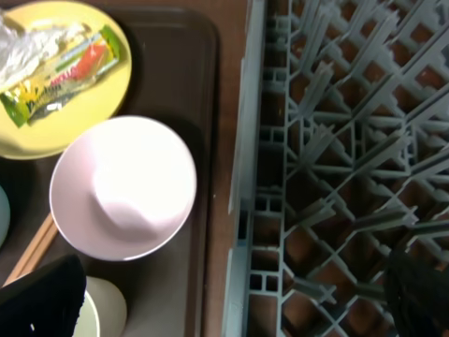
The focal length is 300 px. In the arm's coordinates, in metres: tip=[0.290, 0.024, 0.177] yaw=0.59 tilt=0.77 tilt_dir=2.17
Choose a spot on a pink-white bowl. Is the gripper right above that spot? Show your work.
Pink-white bowl: at (123, 187)
Where the gripper would land: (229, 276)
Error right in the picture ~ -0.101 m
Error up in the picture ~ 0.077 m
Picture right, in the arm's axes = (cos(yaw), sin(yaw)) = (cos(0.59), sin(0.59)) = (0.831, 0.556)
Picture up, in the arm's axes = (-sin(yaw), cos(yaw)) = (-0.556, 0.831)
Move = error right * picture right + error up * picture up = -0.101 * (0.831, 0.556) + 0.077 * (-0.556, 0.831) = (-0.127, 0.008) m
New position = tip + move = (0.290, 0.024) + (-0.127, 0.008) = (0.163, 0.032) m
Distance to move = sqrt((-0.127)**2 + 0.008**2) = 0.127 m
Lined up (within 0.02 m)? 0.127 >= 0.02, so no
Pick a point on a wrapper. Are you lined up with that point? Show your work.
Wrapper: at (63, 76)
Where the gripper would land: (229, 276)
Error right in the picture ~ -0.174 m
Error up in the picture ~ 0.193 m
Picture right, in the arm's axes = (cos(yaw), sin(yaw)) = (cos(0.59), sin(0.59)) = (0.831, 0.556)
Picture up, in the arm's axes = (-sin(yaw), cos(yaw)) = (-0.556, 0.831)
Move = error right * picture right + error up * picture up = -0.174 * (0.831, 0.556) + 0.193 * (-0.556, 0.831) = (-0.252, 0.064) m
New position = tip + move = (0.290, 0.024) + (-0.252, 0.064) = (0.038, 0.088) m
Distance to move = sqrt((-0.252)**2 + 0.064**2) = 0.260 m
Lined up (within 0.02 m)? 0.260 >= 0.02, so no
